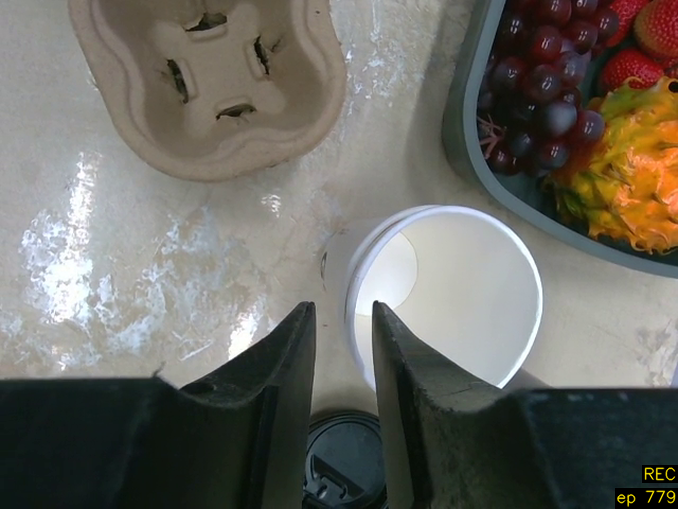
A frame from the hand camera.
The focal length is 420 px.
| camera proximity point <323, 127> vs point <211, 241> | point <323, 127> |
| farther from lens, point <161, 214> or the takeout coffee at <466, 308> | point <161, 214> |
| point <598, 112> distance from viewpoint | 249 mm |
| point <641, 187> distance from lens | 231 mm |
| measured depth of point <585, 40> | 248 mm |
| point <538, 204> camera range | 309 mm |
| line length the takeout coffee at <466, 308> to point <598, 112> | 151 mm |
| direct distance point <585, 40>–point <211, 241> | 259 mm |
